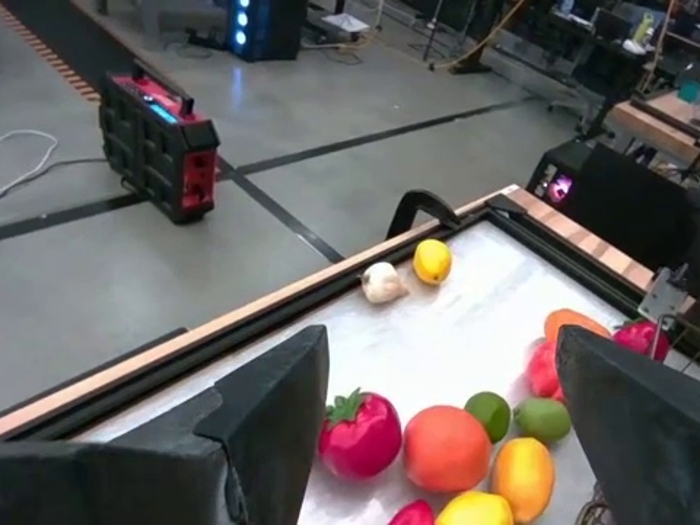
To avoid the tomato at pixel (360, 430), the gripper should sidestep right.
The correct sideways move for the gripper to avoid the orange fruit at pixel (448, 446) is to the left.
